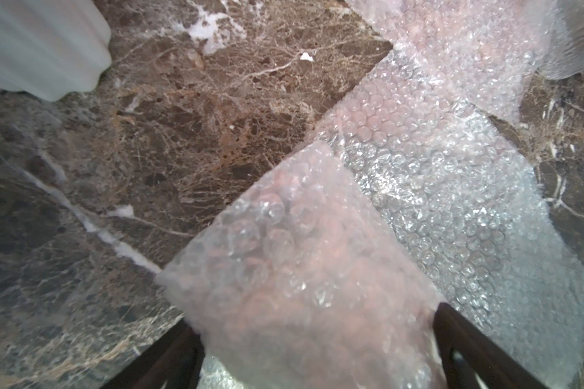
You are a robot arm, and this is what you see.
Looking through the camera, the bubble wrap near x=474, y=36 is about 0.20 m away.
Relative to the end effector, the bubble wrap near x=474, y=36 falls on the right.
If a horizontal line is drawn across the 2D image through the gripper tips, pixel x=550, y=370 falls below it.
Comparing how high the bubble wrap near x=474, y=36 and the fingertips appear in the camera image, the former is higher.
